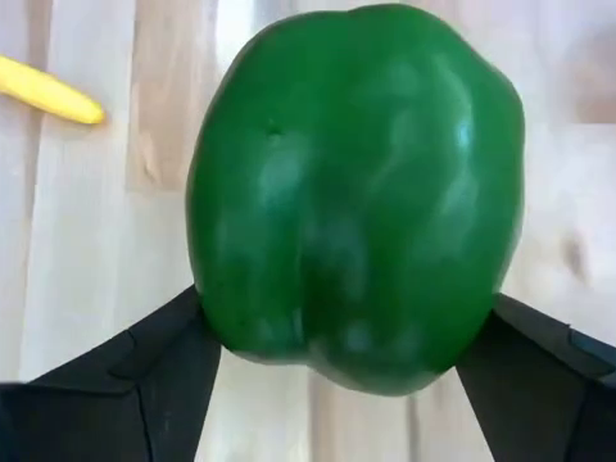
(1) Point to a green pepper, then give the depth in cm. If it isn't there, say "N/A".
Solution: x=359, y=193, 7cm
